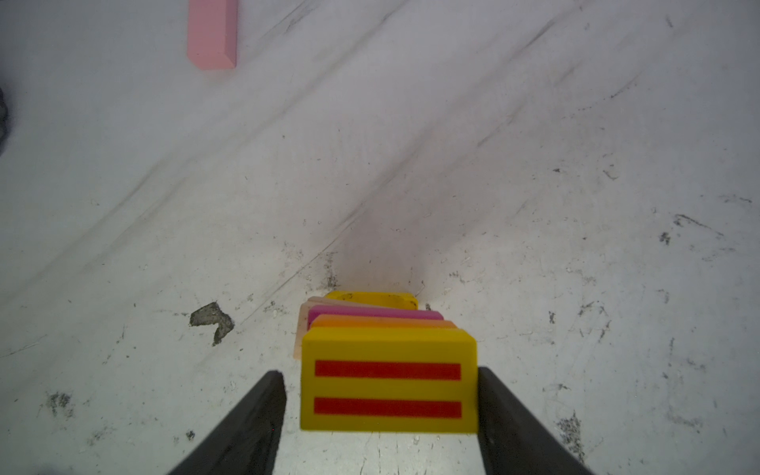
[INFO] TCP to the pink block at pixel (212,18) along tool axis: 18.1 cm
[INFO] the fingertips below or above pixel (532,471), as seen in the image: above
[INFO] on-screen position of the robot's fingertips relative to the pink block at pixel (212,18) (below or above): below
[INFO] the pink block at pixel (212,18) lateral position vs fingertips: 11.7 cm to the left
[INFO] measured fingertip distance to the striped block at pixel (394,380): 1.4 cm
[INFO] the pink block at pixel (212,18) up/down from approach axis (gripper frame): 12.9 cm up
